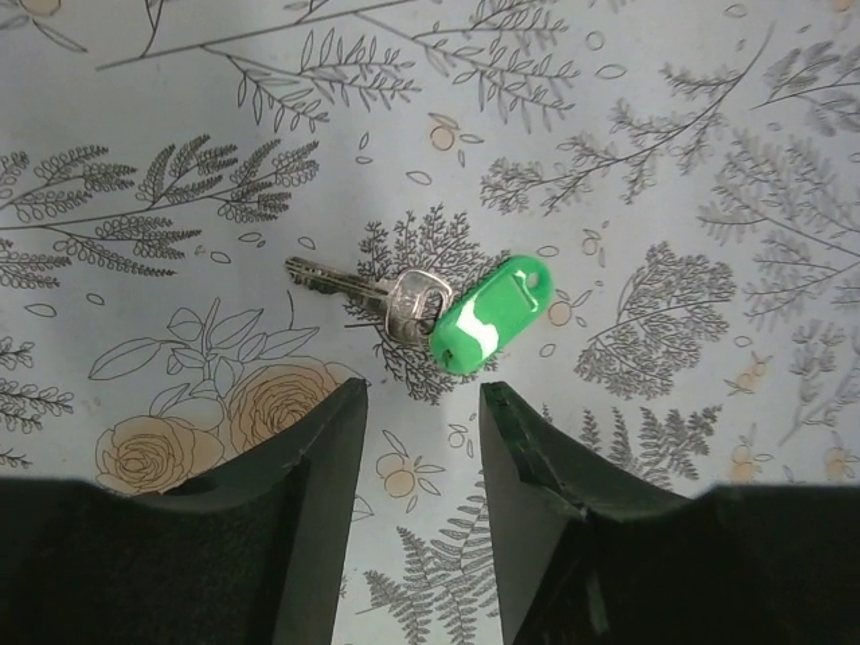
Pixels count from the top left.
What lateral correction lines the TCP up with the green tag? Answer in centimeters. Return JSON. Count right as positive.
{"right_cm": 3.0}

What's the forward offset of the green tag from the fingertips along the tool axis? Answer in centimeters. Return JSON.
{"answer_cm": 4.0}

